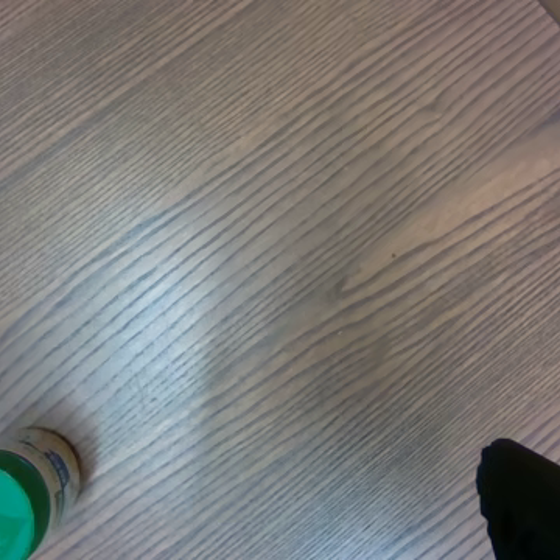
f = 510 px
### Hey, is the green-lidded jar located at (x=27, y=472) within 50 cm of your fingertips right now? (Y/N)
Y

